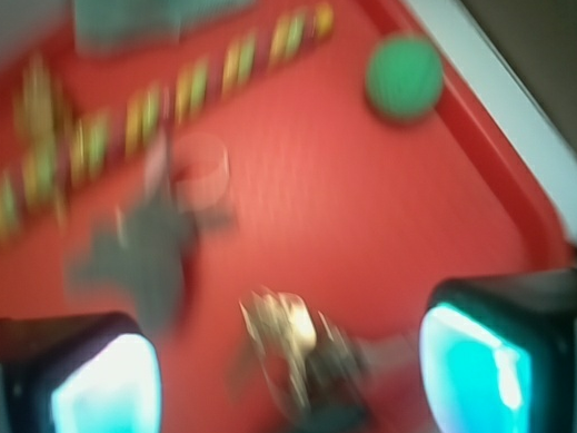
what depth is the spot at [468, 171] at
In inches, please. 8.6
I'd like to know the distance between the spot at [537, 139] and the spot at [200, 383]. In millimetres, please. 251
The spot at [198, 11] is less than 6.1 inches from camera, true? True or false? false
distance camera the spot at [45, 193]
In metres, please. 0.215
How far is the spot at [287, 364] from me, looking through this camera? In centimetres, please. 20.7
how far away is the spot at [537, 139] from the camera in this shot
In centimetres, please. 21.9
